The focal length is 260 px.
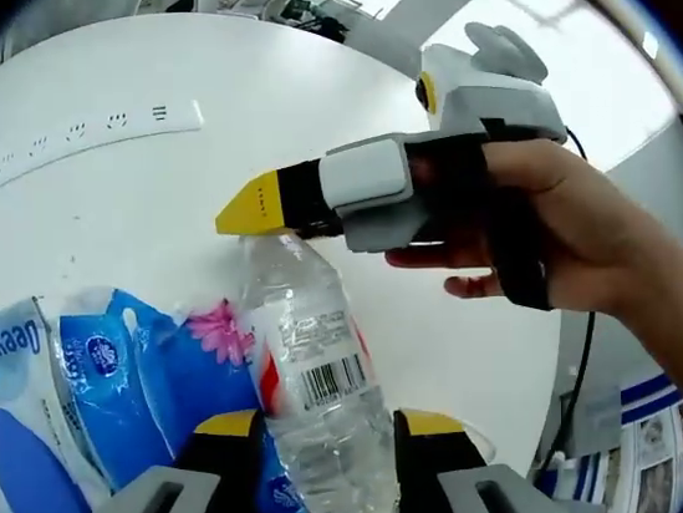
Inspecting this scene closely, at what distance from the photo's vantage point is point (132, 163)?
146 mm

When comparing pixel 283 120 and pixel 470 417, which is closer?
pixel 470 417

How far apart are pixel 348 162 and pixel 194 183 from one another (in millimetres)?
134

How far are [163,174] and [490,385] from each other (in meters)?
0.36

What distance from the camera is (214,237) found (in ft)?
0.51

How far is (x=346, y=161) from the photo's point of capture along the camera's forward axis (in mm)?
90

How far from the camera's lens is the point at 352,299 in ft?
0.61

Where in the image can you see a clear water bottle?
(315, 382)

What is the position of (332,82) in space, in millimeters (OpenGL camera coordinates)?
(-14, 274, -350)

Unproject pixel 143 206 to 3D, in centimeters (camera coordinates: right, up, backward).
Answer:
(-13.2, 3.8, -13.9)

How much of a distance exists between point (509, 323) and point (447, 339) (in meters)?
0.15

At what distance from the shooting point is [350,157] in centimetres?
8.9

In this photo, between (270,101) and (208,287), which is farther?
(270,101)

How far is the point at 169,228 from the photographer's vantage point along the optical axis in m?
0.14

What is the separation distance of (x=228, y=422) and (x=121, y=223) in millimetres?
139

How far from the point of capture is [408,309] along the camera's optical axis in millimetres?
208

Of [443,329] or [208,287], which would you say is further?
[443,329]

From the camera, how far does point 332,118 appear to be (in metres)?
0.29
